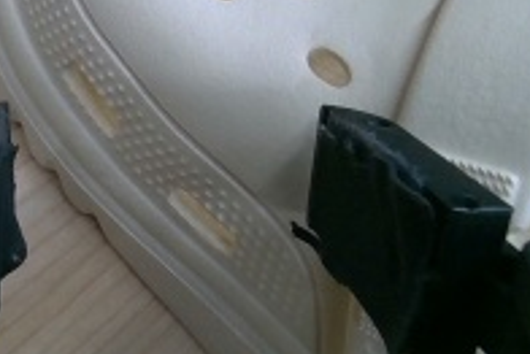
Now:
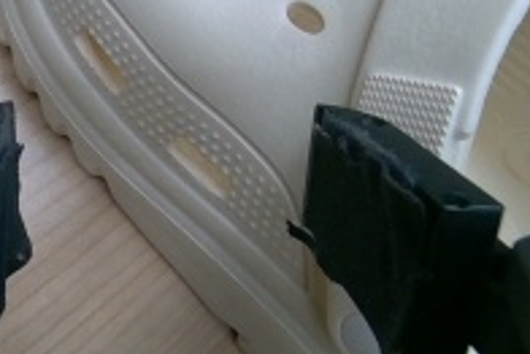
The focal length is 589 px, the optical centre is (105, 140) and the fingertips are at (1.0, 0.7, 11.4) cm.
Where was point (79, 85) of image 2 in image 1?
[67, 120]
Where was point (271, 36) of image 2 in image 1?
[289, 87]
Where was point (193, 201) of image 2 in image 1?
[193, 253]
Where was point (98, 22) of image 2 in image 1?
[90, 59]
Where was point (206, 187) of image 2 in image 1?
[210, 242]
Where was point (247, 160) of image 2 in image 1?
[256, 221]
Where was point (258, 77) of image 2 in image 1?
[271, 131]
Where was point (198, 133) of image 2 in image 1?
[202, 188]
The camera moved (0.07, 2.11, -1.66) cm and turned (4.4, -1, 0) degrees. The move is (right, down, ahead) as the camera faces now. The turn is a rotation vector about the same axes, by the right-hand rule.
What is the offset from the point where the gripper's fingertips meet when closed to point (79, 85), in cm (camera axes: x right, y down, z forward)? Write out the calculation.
Same point in image 1: (67, 120)
Lens distortion: small
Corrected for the turn = (67, 120) rotated by (-4.4, 1, 0) degrees = (77, 165)
Parallax in y = 165 − 85 = 80 px
Pixels from centre = 165 − 140 = 25 px
Depth = (focal length × move down − pixels from centre × move ahead) ÷ parallax = (589 × 2.11 − 25 × (-1.66)) ÷ 80 = (1242.79 − (-41.5)) ÷ 80 = 1284.29 ÷ 80 = 16.1 cm
Right of the camera = (x − centre x) × depth ÷ focal length = (79 − 105) × 16.1 ÷ 589 = -0.7 cm
Down from the camera = (y − centre y) × depth ÷ focal length = (85 − 140) × 16.1 ÷ 589 = -1.5 cm
Offset = (right, down, depth) − fingertips = (-0.7, -1.5, 16.1) − (1.0, 0.7, 11.4) = (-1.7, -2.2, 4.7) cm
Would closing now pinch that exact spot? no
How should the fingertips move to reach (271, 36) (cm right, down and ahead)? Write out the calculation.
Same point in image 1: (289, 87)
Lens distortion: small
Corrected for the turn = (289, 87) rotated by (-4.4, 1, 0) degrees = (300, 132)
Parallax in y = 132 − 36 = 96 px
Pixels from centre = 132 − 140 = -8 px
Depth = (focal length × move down − pixels from centre × move ahead) ÷ parallax = (589 × 2.11 − (-8) × (-1.66)) ÷ 96 = (1242.79 − 13.28) ÷ 96 = 1229.51 ÷ 96 = 12.8 cm
Right of the camera = (x − centre x) × depth ÷ focal length = (271 − 105) × 12.8 ÷ 589 = 3.6 cm
Down from the camera = (y − centre y) × depth ÷ focal length = (36 − 140) × 12.8 ÷ 589 = -2.3 cm
Offset = (right, down, depth) − fingertips = (3.6, -2.3, 12.8) − (1.0, 0.7, 11.4) = (2.6, -3.0, 1.4) cm
Would closing now pinch that exact spot? no
